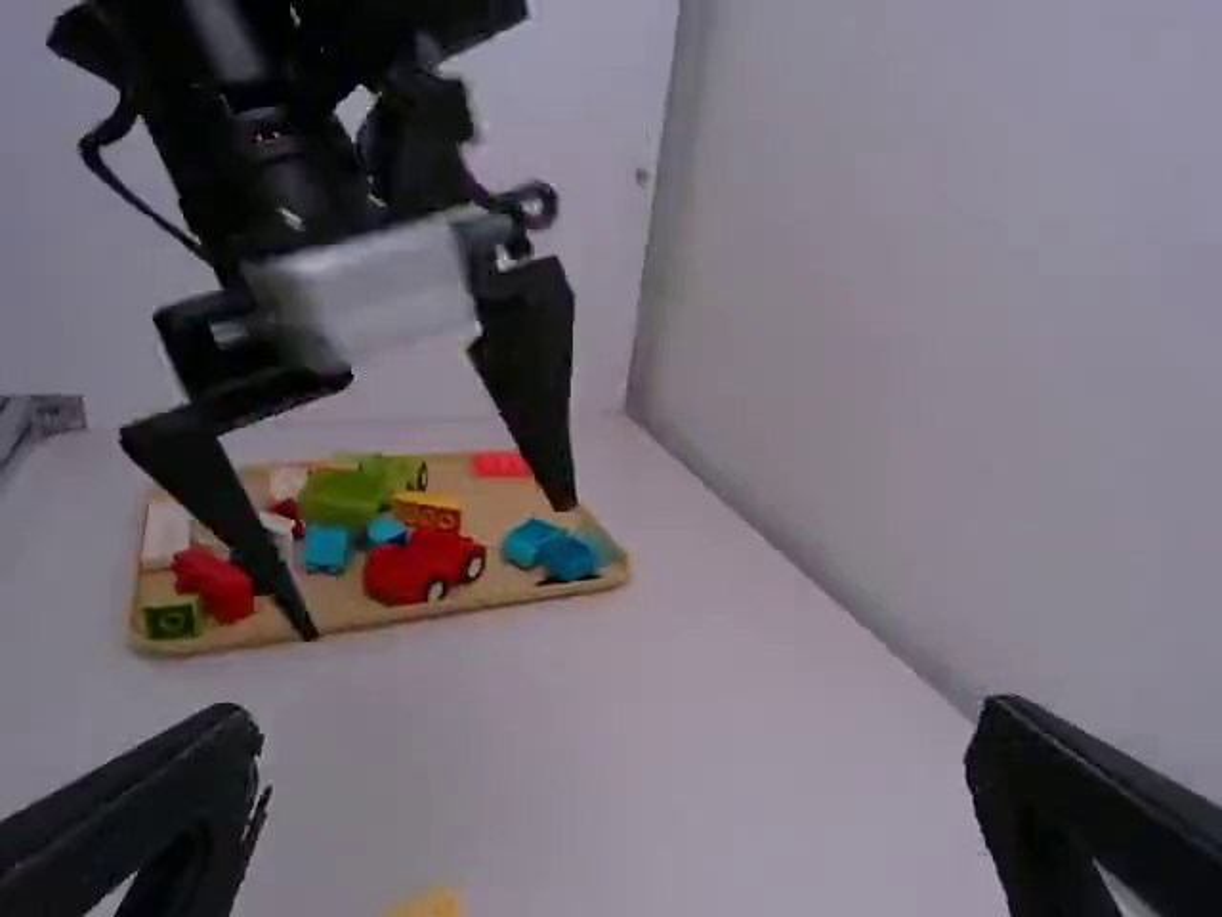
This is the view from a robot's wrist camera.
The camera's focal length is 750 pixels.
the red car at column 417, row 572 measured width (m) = 0.096
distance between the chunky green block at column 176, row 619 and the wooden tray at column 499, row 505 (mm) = 307
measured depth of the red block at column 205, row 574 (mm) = 520
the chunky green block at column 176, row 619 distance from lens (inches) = 19.5
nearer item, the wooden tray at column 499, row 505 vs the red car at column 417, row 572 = red car
